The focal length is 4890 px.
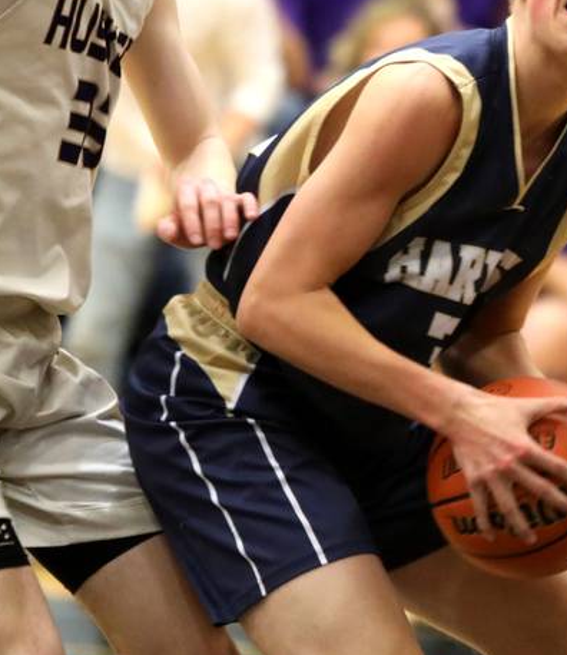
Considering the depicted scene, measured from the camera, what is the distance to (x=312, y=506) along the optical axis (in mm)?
7365

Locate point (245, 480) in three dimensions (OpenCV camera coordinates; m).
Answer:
(-0.06, 0.24, 7.51)

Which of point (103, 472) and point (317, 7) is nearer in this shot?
point (103, 472)

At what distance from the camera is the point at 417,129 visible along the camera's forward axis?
7.23 meters

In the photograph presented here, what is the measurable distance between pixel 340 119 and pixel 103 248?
9572 mm

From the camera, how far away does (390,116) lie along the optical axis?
23.6 feet

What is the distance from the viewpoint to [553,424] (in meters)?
7.34

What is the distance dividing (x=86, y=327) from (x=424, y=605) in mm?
9212

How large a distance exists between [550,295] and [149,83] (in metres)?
8.10

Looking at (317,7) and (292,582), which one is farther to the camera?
(317,7)

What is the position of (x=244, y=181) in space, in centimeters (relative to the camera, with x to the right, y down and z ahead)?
(-7, -24, 812)

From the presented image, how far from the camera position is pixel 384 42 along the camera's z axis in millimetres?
15800

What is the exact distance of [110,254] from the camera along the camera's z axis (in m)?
17.2

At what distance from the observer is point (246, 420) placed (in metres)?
7.64

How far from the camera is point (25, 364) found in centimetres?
774

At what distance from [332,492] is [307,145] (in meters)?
0.58

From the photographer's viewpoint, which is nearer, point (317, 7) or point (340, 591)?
point (340, 591)

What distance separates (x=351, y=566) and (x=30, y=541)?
2.43 feet

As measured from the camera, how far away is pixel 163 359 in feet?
26.2

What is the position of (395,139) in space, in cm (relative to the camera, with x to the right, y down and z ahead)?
(17, -28, 719)

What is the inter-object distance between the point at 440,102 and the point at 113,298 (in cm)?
984
